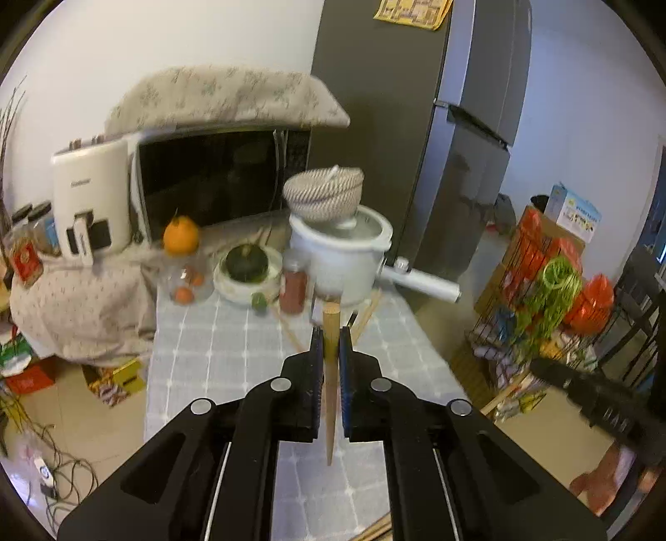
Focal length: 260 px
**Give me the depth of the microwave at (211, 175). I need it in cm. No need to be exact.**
Its depth is about 52 centimeters.

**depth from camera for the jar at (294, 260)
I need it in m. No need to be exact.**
Looks like 0.50 meters.

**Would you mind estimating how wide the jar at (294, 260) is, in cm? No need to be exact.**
Around 6 centimeters across.

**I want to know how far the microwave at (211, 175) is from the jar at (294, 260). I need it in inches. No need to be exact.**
Looks like 11 inches.

